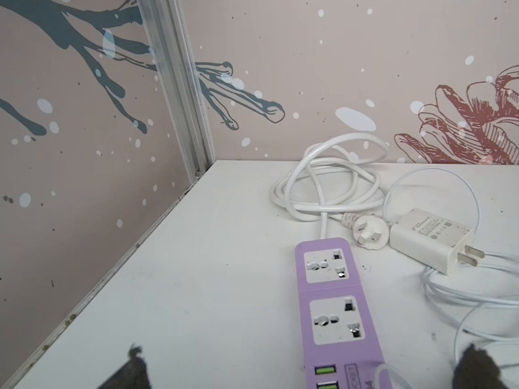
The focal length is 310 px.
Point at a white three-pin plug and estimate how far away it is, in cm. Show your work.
Position in the image: (371, 237)
Edge pixels: (363, 247), (366, 214)
Span in pixels = sqrt((366 - 363)^2 + (247 - 214)^2) = 33 px
Real span ≈ 3.1 cm
Depth = focal length * real span / span in pixels = 310 * 3.1 / 33 = 29.1 cm
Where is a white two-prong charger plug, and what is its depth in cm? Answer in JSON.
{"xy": [430, 242], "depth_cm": 26.9}
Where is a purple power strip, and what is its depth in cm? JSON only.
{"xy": [333, 306], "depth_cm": 22.0}
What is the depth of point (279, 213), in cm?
37.5
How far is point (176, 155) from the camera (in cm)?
51.6
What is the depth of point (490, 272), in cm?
27.2
